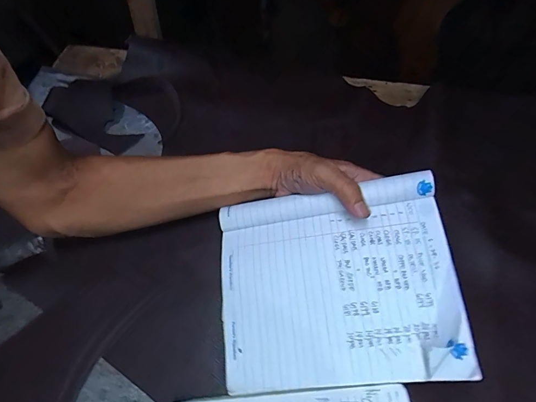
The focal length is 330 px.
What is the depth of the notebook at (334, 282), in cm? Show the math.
Edge pixels: (221, 285), (459, 285)
Real size: about 22.0 cm
Apparent size = 459 - 221 = 238 px
Depth = focal length * real size / apparent size = 330 * 22.0 / 238 = 30.5 cm
